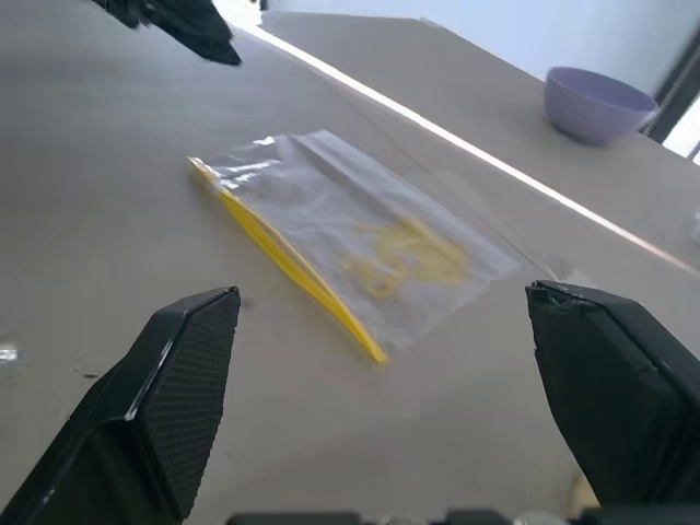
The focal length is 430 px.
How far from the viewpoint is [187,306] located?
8.2 centimetres

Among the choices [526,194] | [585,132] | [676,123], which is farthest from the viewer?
[676,123]

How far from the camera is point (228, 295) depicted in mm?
97

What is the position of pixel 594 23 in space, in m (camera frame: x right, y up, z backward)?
(0.469, 0.456, -0.793)

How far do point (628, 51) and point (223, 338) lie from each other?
963 millimetres

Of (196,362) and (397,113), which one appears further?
(397,113)

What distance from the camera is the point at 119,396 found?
0.061 metres

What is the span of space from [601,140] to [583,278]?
0.274 meters

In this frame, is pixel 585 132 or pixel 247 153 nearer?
pixel 247 153

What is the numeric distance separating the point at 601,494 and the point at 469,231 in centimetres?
28.1

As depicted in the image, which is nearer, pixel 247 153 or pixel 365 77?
pixel 247 153

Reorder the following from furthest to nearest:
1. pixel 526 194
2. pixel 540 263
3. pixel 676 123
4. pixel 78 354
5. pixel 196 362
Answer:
1. pixel 676 123
2. pixel 526 194
3. pixel 540 263
4. pixel 78 354
5. pixel 196 362

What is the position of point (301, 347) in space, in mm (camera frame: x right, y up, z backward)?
(-23, -44, -226)

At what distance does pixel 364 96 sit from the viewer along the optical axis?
1.675 feet

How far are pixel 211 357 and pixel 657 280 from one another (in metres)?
0.381

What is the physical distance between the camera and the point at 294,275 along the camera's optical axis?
0.264 m

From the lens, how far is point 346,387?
8.43 inches

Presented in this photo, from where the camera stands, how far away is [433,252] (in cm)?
30.8

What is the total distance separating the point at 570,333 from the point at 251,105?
41.1 centimetres

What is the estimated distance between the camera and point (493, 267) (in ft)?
1.017

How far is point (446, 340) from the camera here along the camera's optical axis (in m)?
0.249

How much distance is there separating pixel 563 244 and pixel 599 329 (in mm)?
316

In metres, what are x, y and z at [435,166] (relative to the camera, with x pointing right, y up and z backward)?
(0.087, 0.094, -0.411)
